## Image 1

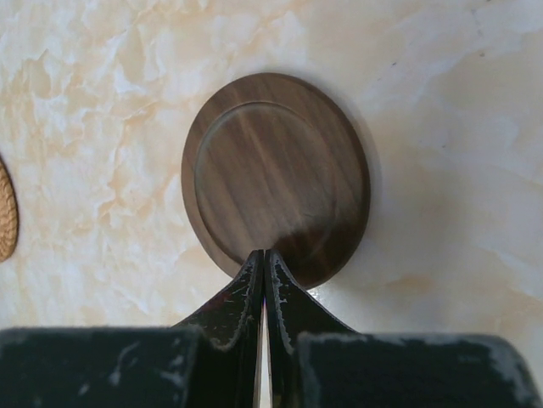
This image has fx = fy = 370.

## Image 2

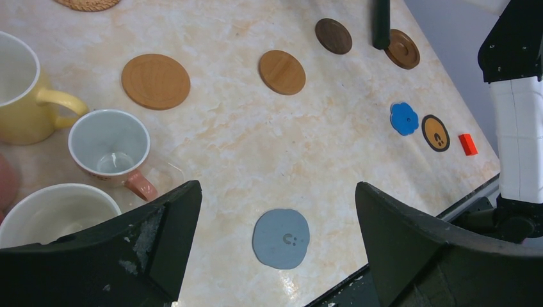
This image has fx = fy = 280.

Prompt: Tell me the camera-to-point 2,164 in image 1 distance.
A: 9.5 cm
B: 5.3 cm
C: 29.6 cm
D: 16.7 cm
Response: C

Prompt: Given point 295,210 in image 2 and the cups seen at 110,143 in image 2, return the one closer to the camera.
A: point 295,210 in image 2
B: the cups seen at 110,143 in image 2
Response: B

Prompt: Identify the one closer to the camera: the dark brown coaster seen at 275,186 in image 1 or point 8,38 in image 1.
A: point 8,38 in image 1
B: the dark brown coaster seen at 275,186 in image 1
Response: B

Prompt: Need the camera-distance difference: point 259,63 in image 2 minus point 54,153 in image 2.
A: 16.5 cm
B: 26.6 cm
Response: A

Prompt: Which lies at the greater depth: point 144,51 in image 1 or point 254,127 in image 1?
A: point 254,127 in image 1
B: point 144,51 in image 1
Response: B

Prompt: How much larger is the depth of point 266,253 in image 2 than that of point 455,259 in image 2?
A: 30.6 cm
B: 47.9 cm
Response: A

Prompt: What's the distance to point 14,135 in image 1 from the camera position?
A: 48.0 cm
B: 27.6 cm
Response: B

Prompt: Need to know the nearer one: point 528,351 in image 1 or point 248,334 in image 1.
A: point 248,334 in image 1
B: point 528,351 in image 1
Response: A

